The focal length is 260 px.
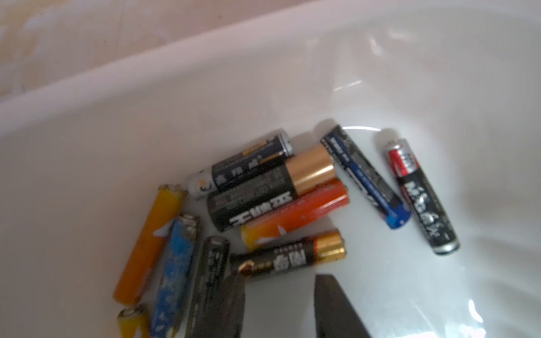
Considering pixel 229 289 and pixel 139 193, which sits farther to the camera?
pixel 139 193

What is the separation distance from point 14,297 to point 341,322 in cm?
13.0

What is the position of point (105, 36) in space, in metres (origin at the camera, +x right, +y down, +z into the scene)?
(-0.073, -0.055, 0.112)

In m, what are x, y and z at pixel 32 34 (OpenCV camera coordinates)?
(-0.105, -0.056, 0.113)

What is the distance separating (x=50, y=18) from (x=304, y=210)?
135 millimetres

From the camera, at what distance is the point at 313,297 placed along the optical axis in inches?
4.22

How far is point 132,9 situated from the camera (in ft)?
0.364

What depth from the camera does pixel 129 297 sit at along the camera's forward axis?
10.5cm

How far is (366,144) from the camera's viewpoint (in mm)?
105

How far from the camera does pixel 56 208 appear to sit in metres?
0.112

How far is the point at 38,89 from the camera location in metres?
0.113

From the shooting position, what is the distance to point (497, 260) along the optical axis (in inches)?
4.19

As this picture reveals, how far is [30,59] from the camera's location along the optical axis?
113 millimetres

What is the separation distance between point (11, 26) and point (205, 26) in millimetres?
87

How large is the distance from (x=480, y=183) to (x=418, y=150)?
0.028m

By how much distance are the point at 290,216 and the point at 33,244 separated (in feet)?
0.350

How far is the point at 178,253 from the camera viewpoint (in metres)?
0.103

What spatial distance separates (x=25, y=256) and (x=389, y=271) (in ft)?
0.484

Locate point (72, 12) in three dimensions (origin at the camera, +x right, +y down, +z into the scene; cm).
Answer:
(-8.8, -6.5, 11.2)
